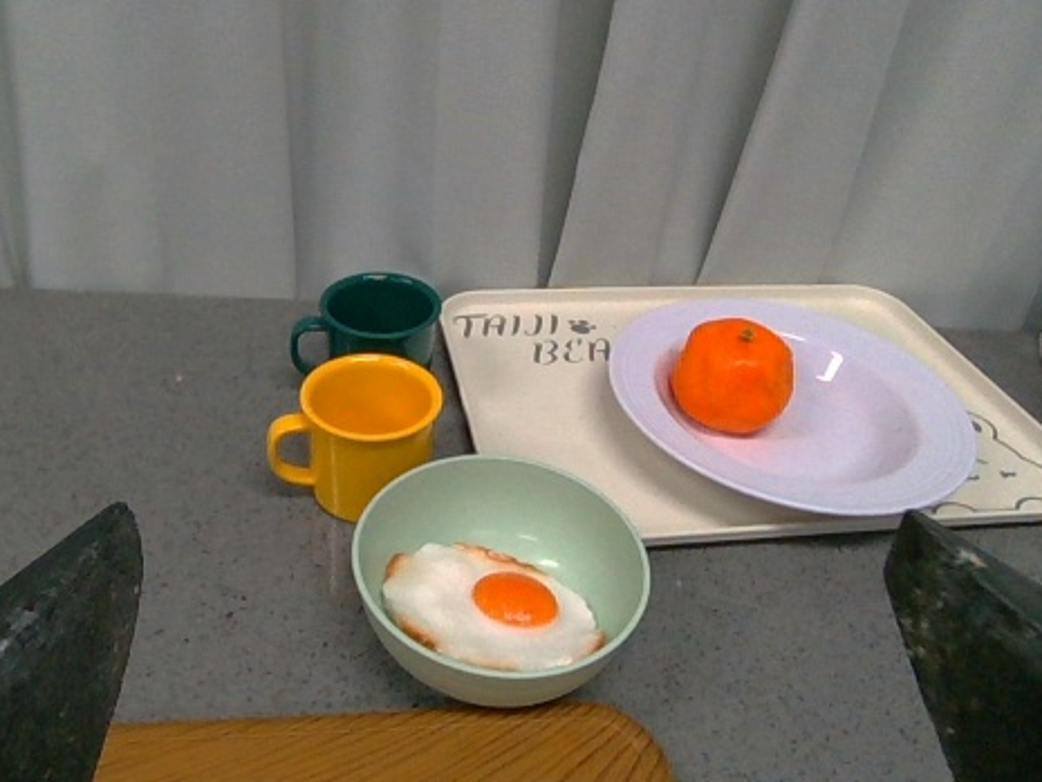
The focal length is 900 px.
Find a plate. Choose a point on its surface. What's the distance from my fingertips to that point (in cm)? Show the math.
Where the fingertips would meet: pixel (514, 536), depth: about 10.2 cm
Plate: pixel (870, 440), depth: about 58.1 cm
Forward = object depth - fingertip depth = 58.1 - 10.2 = 47.9 cm
Right of the fingertips: about 28.1 cm
Down from the fingertips: about 2.5 cm
Distance = sqrt(forward^2 + right^2 + down^2) = sqrt(47.9^2 + 28.1^2 + 2.5^2) = 55.6 cm
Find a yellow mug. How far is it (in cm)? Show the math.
Pixel: (368, 415)
Opposite edges: (315, 489), (410, 362)
Span in pixels = sqrt((410 - 315)^2 + (489 - 362)^2) = 159 px
Physical span: about 8.8 cm
Distance from the camera = focal length * physical span / span in pixels = 900 * 8.8 / 159 = 49.8 cm
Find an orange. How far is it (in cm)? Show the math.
Pixel: (731, 377)
Opposite edges: (681, 349), (787, 402)
Span in pixels = sqrt((787 - 681)^2 + (402 - 349)^2) = 119 px
Physical span: about 7.1 cm
Distance from the camera = focal length * physical span / span in pixels = 900 * 7.1 / 119 = 53.7 cm
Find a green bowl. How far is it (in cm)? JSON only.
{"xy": [532, 511], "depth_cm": 45.8}
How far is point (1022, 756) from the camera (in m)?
0.079
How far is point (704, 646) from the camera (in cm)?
43.8
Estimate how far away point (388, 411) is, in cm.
51.0
